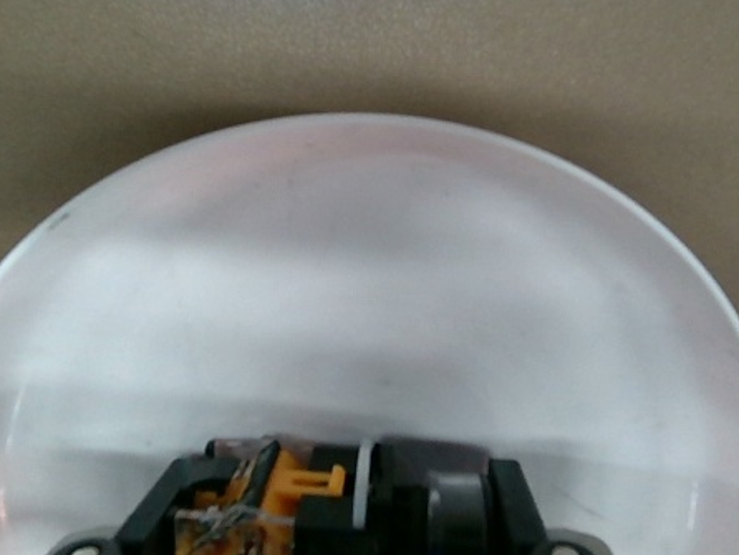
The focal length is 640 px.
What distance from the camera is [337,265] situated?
0.135 meters

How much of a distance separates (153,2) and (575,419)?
12.6cm

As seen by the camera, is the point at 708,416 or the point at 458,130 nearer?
the point at 458,130

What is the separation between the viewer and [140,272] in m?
0.134

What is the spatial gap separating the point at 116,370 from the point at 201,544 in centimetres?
4.2

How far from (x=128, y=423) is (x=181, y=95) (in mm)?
74

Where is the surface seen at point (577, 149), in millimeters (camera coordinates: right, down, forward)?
(43, -27, 131)

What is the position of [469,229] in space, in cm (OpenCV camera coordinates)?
(2.0, -1.0, 13.0)

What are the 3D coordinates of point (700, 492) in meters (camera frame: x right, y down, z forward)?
(0.076, 0.049, 0.145)

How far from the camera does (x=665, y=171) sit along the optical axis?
5.21 inches

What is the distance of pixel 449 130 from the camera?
112 mm

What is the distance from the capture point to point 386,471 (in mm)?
141

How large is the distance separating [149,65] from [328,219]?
0.046 m

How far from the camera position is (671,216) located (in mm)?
135

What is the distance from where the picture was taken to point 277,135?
11.5 centimetres

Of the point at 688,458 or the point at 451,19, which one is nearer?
the point at 451,19

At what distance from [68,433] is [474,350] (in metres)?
0.093

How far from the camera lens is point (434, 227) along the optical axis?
131 mm

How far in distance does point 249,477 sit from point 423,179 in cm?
7.2

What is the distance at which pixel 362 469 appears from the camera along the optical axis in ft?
0.459
